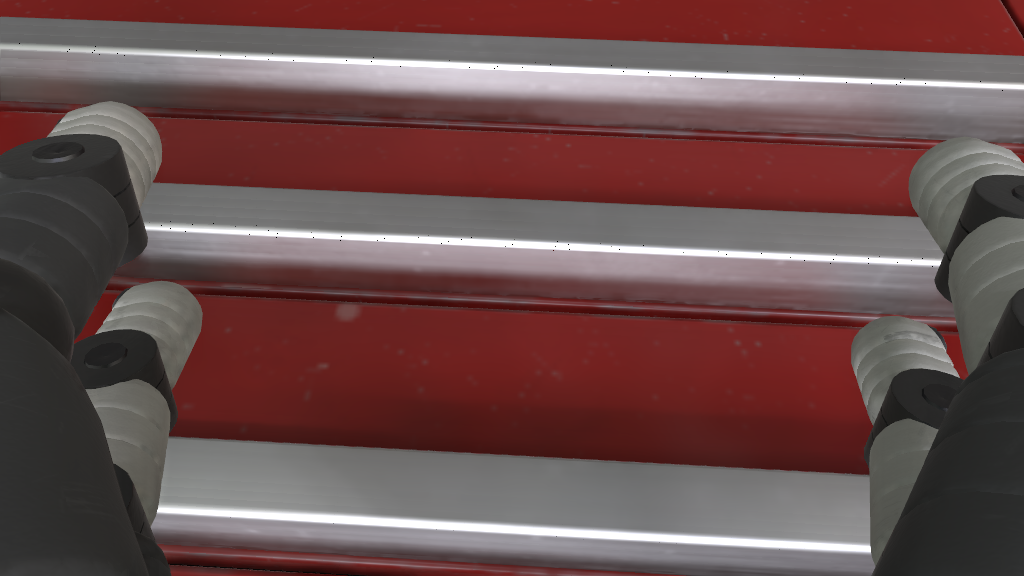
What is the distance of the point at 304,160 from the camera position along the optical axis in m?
0.35

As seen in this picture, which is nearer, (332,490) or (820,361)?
(332,490)

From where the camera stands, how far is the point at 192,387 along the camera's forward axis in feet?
0.89

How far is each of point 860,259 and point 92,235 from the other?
0.26 m

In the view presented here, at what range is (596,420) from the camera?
0.27m

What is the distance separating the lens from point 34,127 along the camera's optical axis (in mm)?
359

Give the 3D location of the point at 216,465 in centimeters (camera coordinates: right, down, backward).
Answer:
(-9.0, 5.4, -21.8)

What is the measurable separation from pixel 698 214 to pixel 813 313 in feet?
0.22

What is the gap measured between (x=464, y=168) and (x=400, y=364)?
110 mm

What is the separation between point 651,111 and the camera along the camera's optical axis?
1.157ft

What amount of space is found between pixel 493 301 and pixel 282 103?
6.27 inches

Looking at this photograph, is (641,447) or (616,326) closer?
(641,447)

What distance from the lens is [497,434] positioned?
0.858 ft

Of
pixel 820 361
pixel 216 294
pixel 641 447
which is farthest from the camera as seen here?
pixel 216 294

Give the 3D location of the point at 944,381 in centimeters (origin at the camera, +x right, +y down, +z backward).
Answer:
(7.4, 1.6, -12.2)

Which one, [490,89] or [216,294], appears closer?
[216,294]

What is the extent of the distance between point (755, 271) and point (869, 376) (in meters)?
0.15

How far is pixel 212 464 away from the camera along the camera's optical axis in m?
0.22

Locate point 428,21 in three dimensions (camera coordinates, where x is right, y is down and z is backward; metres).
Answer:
(-0.048, -0.154, -0.414)

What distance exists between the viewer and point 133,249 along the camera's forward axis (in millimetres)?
109

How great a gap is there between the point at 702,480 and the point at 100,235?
0.18m

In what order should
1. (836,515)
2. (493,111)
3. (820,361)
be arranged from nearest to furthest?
(836,515), (820,361), (493,111)

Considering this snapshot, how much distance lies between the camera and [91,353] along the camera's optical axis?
122 millimetres
